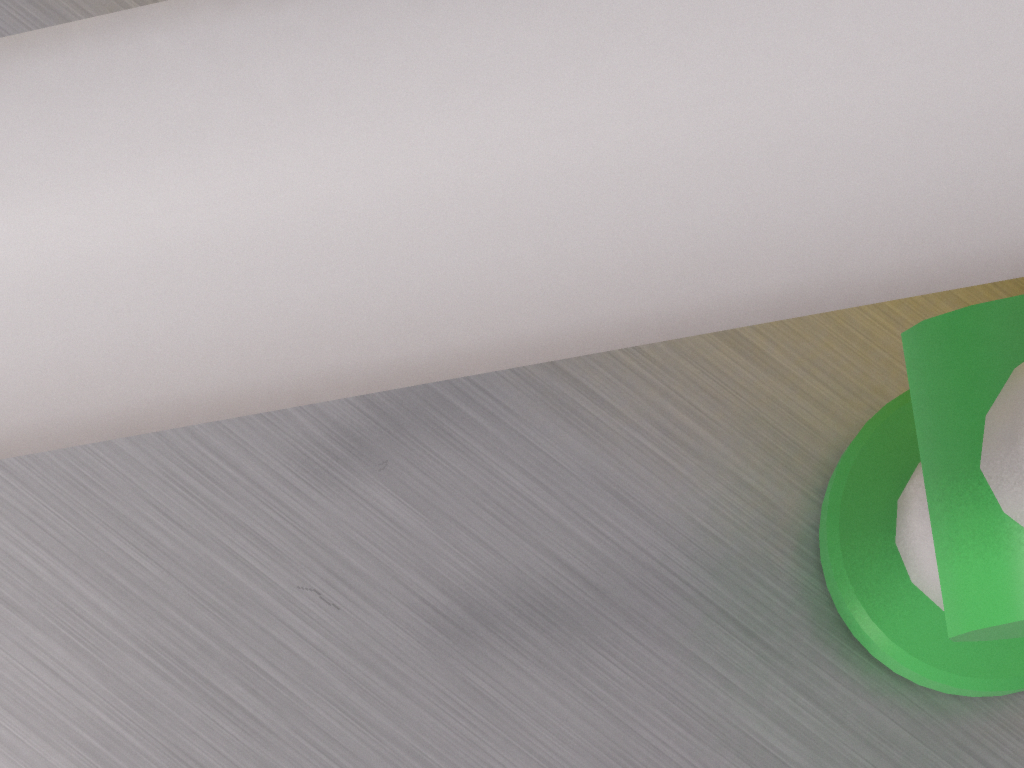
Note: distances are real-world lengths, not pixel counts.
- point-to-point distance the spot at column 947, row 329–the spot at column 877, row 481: 0.183m
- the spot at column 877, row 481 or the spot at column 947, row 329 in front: The spot at column 947, row 329
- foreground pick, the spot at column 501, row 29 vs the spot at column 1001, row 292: The spot at column 501, row 29
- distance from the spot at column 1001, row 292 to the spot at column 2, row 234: 0.739m
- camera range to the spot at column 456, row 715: 1.144m
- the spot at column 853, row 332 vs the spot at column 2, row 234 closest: The spot at column 2, row 234
